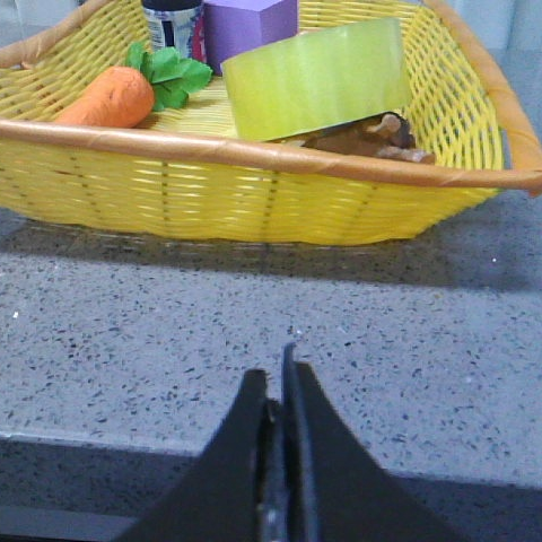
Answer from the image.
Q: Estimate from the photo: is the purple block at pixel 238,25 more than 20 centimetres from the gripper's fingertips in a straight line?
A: yes
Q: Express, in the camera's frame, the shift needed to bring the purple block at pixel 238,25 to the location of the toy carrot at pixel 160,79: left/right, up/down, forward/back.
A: 5.6 centimetres to the left, 5.5 centimetres down, 3.6 centimetres back
